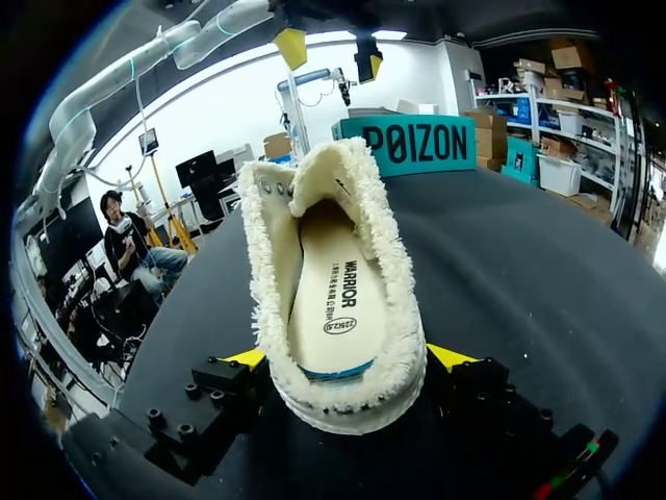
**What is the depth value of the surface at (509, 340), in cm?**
10.1 centimetres

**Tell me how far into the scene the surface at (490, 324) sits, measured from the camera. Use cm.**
11.4 centimetres

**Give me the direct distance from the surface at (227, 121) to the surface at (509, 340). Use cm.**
366.7 centimetres

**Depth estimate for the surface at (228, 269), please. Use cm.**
23.1 centimetres

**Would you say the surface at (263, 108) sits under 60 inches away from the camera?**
no

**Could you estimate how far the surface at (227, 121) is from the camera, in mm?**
2372 millimetres

